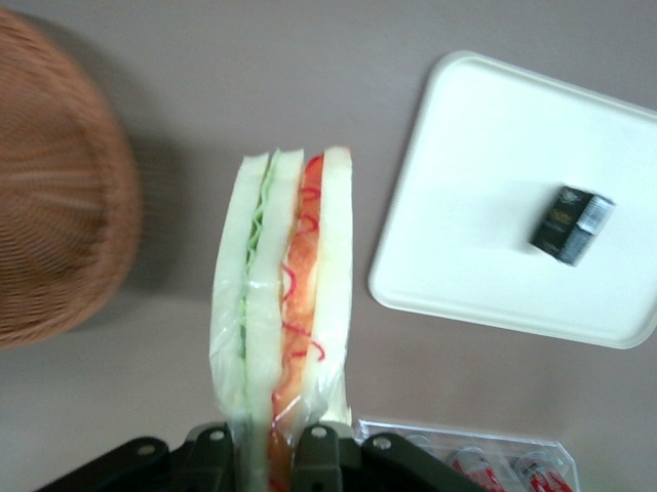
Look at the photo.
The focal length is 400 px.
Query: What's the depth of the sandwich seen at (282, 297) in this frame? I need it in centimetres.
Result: It's roughly 13.1 centimetres from the lens.
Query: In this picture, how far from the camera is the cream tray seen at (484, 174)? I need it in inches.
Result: I'd estimate 16.4 inches.
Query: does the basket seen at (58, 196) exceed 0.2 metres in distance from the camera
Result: Yes
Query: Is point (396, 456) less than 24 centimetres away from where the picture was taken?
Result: Yes
